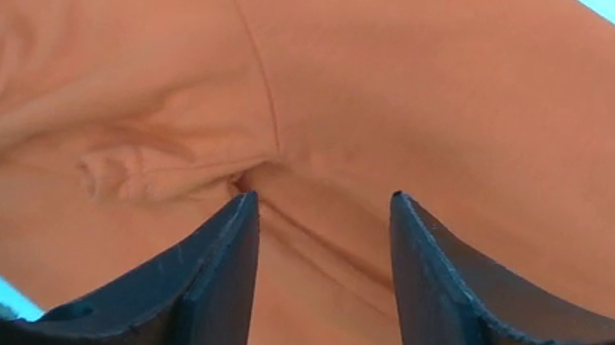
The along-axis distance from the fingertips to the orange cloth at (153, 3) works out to 11.0 cm.
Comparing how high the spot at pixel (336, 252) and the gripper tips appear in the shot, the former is lower.
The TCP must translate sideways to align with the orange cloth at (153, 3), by 7.0 cm left.
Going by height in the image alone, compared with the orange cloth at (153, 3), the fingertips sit lower.
